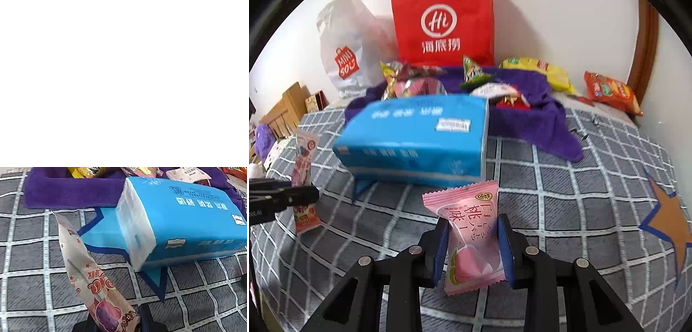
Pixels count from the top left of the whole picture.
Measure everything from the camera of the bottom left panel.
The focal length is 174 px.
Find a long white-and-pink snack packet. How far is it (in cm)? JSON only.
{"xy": [94, 285], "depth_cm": 10.0}
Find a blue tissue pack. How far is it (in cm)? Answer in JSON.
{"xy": [182, 217], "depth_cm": 14.3}
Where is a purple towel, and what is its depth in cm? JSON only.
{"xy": [66, 192], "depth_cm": 17.7}
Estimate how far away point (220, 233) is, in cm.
15.0
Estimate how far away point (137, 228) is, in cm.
15.6
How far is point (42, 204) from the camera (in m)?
0.186
